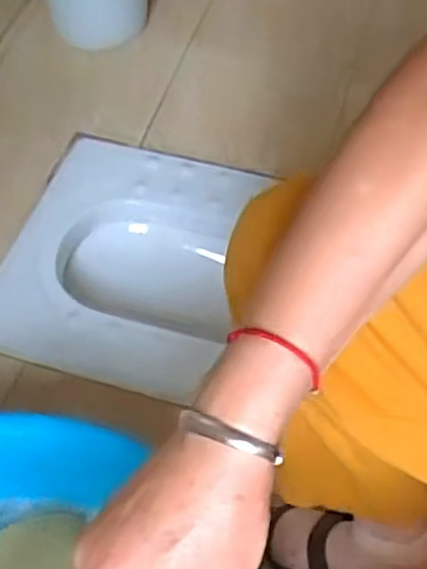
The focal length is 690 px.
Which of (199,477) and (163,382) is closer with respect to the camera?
(199,477)

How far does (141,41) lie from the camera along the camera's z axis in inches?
49.42

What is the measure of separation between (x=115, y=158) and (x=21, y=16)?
11.91 inches

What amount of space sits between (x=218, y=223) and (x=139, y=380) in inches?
10.91

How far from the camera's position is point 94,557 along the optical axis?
0.277m

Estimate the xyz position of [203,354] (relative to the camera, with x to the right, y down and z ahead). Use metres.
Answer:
(-0.012, 0.092, 0.895)

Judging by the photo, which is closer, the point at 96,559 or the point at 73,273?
the point at 96,559

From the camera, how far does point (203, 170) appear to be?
109.2 cm

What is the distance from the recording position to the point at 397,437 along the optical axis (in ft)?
1.516

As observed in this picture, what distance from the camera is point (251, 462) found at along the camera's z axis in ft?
0.904

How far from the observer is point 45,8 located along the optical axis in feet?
3.819

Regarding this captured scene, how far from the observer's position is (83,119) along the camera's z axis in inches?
47.61

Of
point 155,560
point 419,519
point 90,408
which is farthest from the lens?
point 90,408

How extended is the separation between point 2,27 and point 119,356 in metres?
0.638

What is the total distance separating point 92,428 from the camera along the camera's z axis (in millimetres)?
646

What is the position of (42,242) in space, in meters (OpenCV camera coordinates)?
(-0.264, -0.064, 1.081)

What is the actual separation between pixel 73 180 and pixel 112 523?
856 millimetres

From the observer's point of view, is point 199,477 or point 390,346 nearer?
point 199,477

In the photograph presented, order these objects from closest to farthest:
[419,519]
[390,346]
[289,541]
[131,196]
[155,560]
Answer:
[155,560]
[390,346]
[419,519]
[289,541]
[131,196]

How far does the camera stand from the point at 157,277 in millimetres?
1114

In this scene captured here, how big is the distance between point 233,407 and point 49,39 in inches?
43.25

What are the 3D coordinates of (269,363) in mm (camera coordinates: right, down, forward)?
(23, 33, 283)
